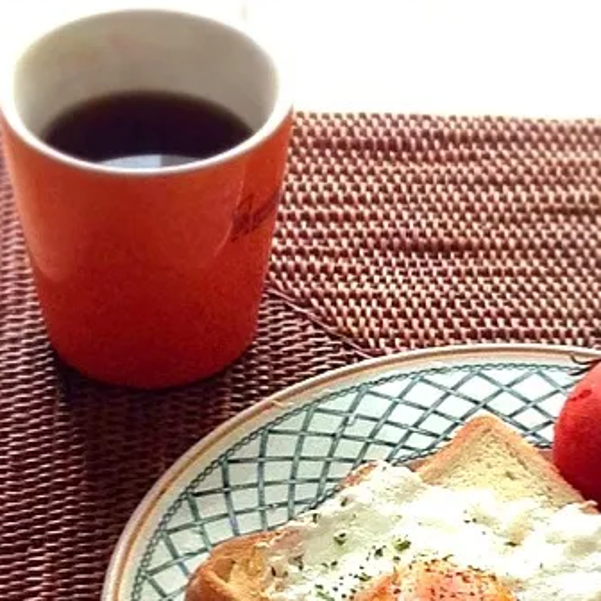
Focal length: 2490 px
gripper aperture needed for the red mug?
1. 7.4 cm
2. 15.9 cm
3. 23.4 cm
4. 10.8 cm
Answer: 1
how far is it the red mug at (145, 224) to the black coffee at (145, 131)
1. 6.6 cm
2. 14.2 cm
3. 9.7 cm
4. 4.5 cm
Answer: 4
What's the biggest dimension of the black coffee?
1. 5.9 cm
2. 12.6 cm
Answer: 1
